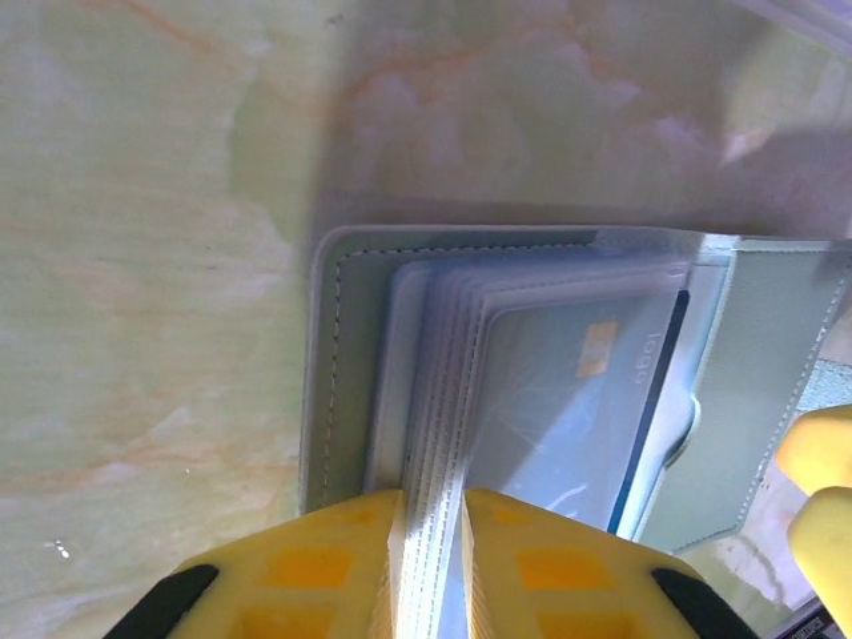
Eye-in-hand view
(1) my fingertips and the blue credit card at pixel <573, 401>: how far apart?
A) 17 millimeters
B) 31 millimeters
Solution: B
